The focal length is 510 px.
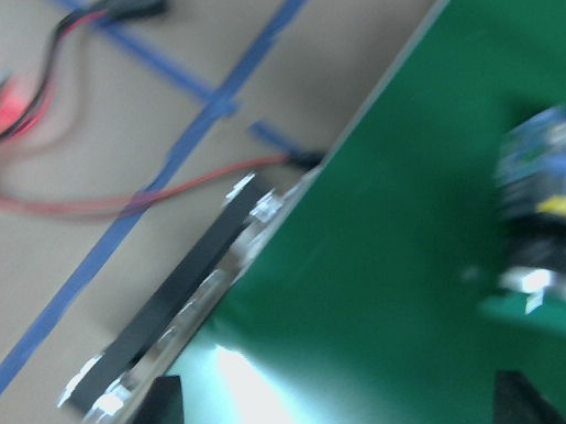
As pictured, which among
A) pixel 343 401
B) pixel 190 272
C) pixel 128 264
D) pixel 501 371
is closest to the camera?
pixel 501 371

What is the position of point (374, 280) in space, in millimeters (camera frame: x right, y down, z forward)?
(35, 26, 196)

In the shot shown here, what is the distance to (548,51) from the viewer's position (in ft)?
0.66

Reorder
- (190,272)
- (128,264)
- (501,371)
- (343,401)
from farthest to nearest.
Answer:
(128,264) → (190,272) → (343,401) → (501,371)

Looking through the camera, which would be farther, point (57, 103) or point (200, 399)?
point (57, 103)

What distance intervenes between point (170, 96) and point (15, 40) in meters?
0.09

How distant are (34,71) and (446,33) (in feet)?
0.71

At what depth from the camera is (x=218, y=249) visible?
0.723ft

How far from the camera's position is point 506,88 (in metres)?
0.20

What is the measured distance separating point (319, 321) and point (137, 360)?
0.244ft

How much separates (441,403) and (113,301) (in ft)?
0.56

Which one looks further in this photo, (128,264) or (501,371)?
(128,264)

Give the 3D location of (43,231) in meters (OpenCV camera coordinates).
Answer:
(-0.127, 0.010, 0.274)

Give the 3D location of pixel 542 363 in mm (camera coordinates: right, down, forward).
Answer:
(98, 57, 191)

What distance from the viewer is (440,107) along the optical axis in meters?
0.20

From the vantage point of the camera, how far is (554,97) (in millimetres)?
199

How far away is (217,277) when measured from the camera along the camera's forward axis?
20.4 centimetres

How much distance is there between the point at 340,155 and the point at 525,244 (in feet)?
0.25

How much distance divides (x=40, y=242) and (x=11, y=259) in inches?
0.69

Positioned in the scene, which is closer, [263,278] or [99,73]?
[263,278]

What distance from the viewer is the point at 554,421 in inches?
4.54

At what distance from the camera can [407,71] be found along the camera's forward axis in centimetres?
20.1

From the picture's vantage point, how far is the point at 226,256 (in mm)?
221
